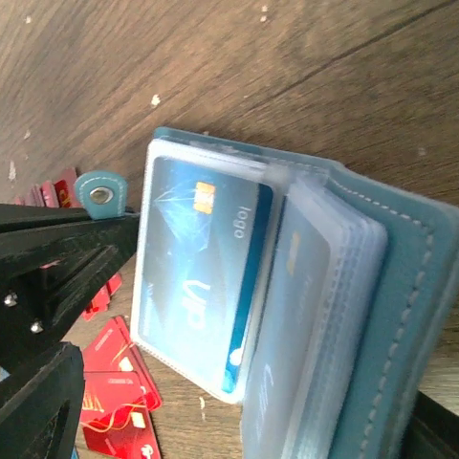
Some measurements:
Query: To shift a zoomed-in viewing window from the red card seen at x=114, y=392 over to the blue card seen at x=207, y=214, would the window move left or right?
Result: Right
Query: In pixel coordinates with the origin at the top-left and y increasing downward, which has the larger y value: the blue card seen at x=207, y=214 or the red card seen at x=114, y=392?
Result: The red card
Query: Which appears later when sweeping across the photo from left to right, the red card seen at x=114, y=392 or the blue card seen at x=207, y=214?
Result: The blue card
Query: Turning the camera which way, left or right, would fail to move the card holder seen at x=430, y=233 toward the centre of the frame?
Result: Left
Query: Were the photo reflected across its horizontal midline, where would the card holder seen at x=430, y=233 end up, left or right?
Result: Right
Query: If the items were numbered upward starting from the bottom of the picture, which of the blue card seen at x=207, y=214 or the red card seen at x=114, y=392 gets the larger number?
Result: The blue card
